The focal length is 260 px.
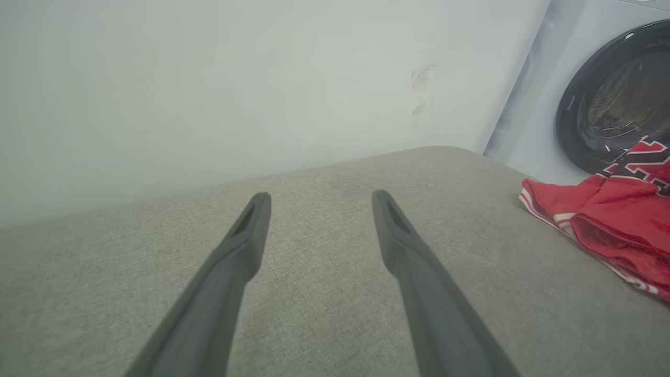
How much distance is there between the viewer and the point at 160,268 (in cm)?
19.2

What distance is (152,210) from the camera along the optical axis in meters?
0.261

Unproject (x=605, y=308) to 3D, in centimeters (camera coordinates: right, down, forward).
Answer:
(23.6, 11.3, 20.7)

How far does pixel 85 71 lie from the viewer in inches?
12.56

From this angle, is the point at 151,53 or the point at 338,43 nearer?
the point at 151,53

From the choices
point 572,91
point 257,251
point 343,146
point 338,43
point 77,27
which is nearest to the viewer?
point 257,251

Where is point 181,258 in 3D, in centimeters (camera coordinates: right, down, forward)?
(-12.2, 6.4, 20.2)

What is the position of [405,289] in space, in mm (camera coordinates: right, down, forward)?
(20, 31, 72)

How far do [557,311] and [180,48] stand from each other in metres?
0.526

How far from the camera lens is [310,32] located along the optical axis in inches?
18.07

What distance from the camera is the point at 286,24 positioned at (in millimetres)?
432

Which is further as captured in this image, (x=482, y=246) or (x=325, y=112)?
(x=325, y=112)

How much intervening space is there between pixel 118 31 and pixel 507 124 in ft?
3.723

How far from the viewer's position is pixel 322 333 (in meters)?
0.161

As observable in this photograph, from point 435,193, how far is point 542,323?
0.574 ft

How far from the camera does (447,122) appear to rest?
81.2 centimetres

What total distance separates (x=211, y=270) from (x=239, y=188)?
0.260 m

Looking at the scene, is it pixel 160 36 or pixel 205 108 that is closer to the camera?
pixel 160 36

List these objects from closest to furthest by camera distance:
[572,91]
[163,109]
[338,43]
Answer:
[163,109]
[338,43]
[572,91]

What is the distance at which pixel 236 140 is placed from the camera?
1.544 ft

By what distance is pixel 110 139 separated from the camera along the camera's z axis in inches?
14.42

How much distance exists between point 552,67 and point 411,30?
55.4 centimetres

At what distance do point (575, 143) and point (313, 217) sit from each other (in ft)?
3.316
